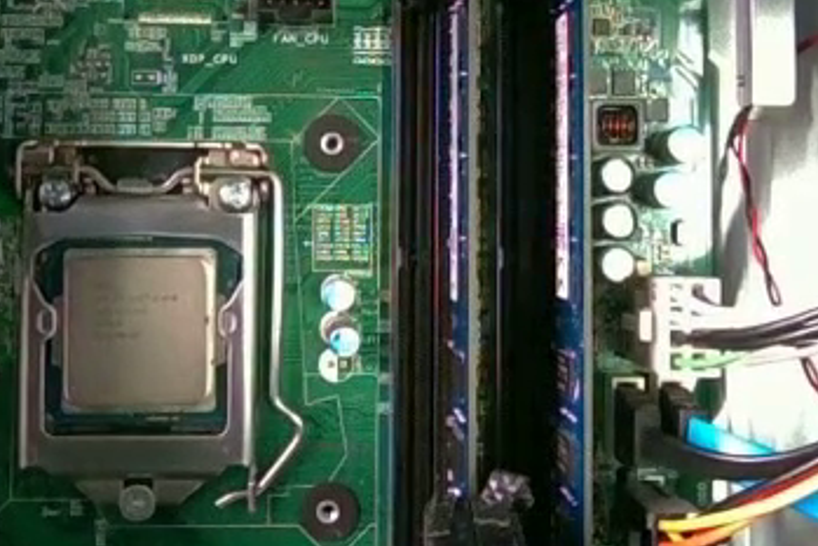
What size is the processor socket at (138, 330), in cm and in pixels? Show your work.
True span ≈ 3.2 cm
Edges: (138, 249), (138, 413)
Span in the image = 413 − 249 = 164 px
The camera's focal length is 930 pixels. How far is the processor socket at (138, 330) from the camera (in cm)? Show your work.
Distance from the camera = focal length × true span ÷ span in the image = 930 × 3.2 ÷ 164 = 18.1 cm
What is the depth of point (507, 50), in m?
0.189
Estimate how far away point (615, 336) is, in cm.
18.9
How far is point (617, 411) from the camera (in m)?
0.180
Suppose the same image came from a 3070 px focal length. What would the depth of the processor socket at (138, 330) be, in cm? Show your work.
Distance from the camera = focal length × true span ÷ span in the image = 3070 × 3.2 ÷ 164 = 59.9 cm
